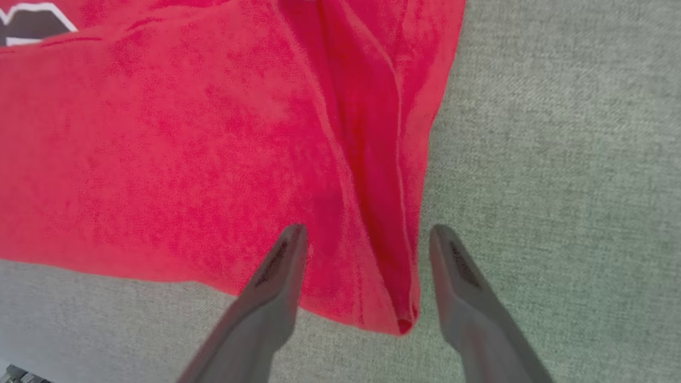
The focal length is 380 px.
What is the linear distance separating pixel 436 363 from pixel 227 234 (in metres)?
0.08

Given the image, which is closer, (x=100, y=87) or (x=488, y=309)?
(x=488, y=309)

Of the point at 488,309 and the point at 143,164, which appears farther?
the point at 143,164

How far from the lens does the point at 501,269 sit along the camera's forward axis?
4.47 inches

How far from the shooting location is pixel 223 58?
122 millimetres

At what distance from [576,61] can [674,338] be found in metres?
0.09

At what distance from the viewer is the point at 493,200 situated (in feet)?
0.36

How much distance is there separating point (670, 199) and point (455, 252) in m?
0.06

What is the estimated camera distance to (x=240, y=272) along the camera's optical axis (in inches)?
5.40

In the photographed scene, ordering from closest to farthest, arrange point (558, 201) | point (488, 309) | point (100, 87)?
point (488, 309) < point (558, 201) < point (100, 87)

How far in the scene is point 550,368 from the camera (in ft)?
0.38

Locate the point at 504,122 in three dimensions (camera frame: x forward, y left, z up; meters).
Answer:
(0.107, -0.049, 0.020)

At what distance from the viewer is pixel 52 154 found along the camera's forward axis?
0.15 m

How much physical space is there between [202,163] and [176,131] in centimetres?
1.5

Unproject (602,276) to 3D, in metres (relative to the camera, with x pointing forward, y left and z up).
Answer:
(0.105, -0.076, -0.025)

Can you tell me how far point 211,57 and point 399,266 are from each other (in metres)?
0.09

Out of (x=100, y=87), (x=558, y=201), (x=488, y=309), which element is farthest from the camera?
(x=100, y=87)

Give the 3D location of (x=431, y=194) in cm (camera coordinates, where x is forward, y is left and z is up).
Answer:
(11.6, -2.8, -0.1)

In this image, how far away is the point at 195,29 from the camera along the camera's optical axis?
122 mm

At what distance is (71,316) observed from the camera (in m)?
0.17

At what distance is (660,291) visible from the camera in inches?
3.98

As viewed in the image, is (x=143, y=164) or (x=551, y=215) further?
(x=143, y=164)

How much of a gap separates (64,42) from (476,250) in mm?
169
